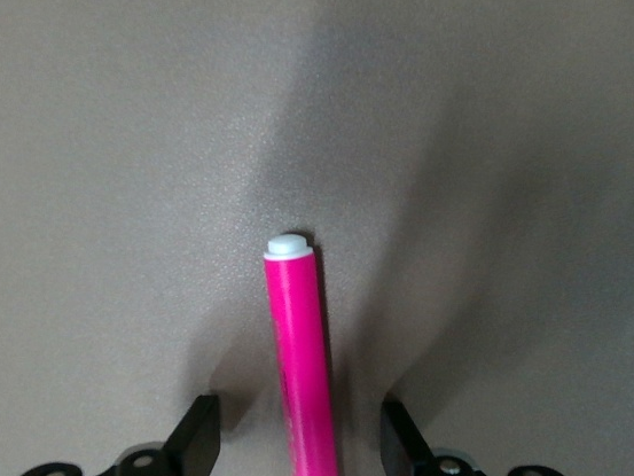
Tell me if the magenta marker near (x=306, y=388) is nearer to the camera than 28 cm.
Yes.
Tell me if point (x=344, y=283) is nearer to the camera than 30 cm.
Yes.
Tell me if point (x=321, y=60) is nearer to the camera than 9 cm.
No.
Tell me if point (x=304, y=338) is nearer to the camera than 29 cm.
Yes.
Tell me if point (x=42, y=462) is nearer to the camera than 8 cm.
No.
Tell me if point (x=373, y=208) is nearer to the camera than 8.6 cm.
No.
